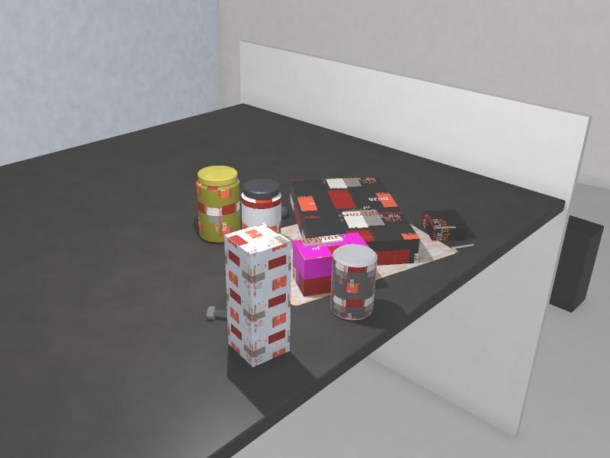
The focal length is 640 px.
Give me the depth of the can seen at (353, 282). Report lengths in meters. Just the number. 1.04
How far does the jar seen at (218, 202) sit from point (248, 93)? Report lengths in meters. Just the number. 1.01
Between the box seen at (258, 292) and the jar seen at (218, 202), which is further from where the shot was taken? jar
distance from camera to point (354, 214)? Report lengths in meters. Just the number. 1.32
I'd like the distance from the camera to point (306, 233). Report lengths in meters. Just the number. 1.28
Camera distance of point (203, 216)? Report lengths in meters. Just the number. 1.29
